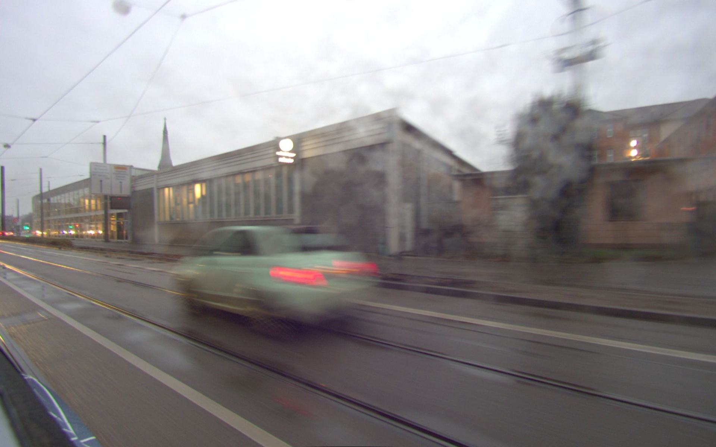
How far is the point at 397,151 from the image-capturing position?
15102mm

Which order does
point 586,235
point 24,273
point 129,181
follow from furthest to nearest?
point 129,181 > point 24,273 > point 586,235

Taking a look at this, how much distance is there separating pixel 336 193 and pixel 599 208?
1086cm

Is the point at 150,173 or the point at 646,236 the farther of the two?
the point at 150,173

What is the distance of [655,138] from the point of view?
2535 inches

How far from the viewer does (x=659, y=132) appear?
64019 millimetres

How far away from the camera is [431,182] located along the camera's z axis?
1933cm

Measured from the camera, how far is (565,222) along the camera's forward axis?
39.6 ft

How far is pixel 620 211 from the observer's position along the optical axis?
1452 centimetres

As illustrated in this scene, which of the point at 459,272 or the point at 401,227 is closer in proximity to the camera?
the point at 459,272

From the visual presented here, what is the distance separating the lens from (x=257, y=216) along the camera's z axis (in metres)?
21.6

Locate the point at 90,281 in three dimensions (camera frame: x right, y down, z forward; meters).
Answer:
(-7.65, 1.69, 10.87)

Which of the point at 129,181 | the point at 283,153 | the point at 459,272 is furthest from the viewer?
the point at 129,181

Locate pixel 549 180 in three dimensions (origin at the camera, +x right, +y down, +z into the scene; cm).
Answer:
(632, -129, 1196)

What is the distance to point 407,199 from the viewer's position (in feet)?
53.4

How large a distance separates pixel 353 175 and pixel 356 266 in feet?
40.7

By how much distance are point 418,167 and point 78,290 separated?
13.8m

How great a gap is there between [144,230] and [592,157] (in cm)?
3290

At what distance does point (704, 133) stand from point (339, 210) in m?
52.6

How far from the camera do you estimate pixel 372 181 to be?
15851 millimetres

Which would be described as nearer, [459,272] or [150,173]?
[459,272]

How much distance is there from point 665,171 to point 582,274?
7.94 m

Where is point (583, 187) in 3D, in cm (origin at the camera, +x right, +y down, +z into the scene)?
(716, -106, 1152)
